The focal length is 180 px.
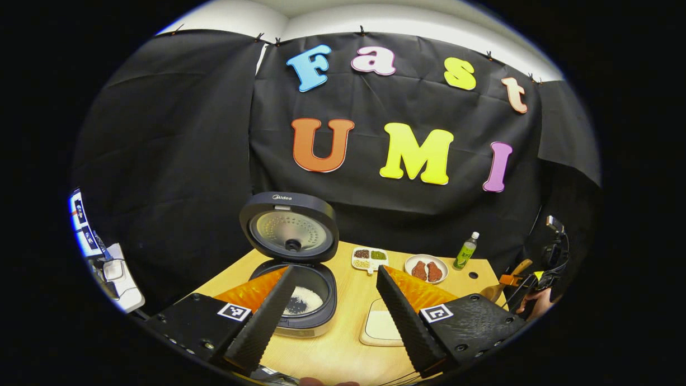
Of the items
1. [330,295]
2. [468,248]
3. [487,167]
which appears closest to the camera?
[330,295]

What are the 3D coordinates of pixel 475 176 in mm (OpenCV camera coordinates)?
(626, -89, 668)

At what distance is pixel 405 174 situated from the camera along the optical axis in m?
0.79

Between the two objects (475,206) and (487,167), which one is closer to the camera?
(487,167)

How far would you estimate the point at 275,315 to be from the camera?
0.08 meters

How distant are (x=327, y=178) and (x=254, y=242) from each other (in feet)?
1.80

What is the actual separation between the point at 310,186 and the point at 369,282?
585mm

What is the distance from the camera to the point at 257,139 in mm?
866

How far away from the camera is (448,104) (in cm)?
62.8

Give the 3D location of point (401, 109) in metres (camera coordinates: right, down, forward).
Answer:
(0.268, -0.436, 0.705)

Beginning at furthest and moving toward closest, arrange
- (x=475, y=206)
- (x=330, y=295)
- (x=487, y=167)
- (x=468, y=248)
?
(x=475, y=206)
(x=487, y=167)
(x=468, y=248)
(x=330, y=295)

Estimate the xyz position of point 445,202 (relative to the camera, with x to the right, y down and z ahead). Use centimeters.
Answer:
(49.0, 5.0, 75.1)

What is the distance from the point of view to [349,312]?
1.331ft

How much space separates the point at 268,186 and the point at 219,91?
2.248ft

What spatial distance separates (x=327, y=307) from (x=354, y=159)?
2.279 ft

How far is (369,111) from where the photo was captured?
0.74 metres

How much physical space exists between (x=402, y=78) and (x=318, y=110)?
1.493 feet

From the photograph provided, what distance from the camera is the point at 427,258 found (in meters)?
0.66

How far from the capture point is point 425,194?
783 millimetres

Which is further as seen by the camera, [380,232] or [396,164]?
[380,232]

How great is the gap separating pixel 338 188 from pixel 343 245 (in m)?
0.31

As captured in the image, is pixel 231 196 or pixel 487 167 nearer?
pixel 487 167

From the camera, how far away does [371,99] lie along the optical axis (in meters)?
0.72
